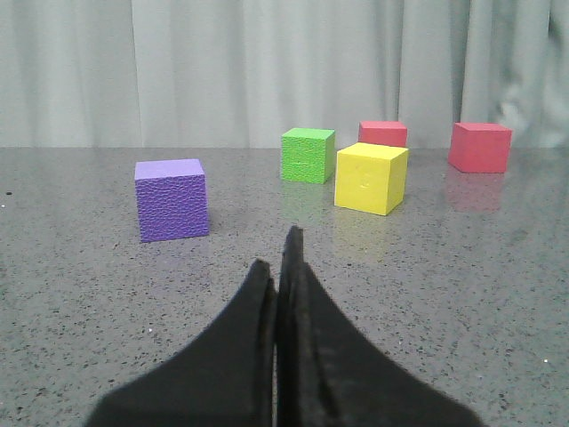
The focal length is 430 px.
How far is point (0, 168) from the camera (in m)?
0.61
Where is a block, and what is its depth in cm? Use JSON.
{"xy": [372, 171], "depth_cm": 44.9}
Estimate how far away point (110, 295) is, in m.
0.31
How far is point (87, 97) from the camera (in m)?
0.72
